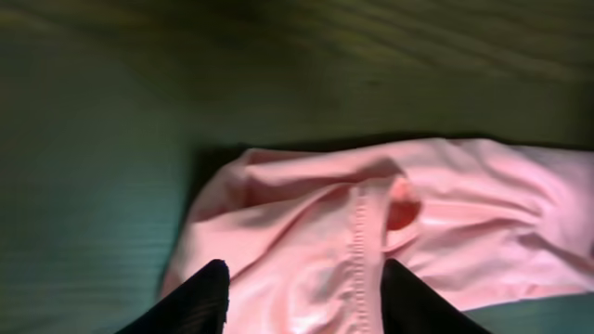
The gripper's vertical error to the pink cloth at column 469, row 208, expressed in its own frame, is 3.2 in down.
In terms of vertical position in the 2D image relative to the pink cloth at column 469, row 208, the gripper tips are further down.
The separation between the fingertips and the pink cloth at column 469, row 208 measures 9.4 in.
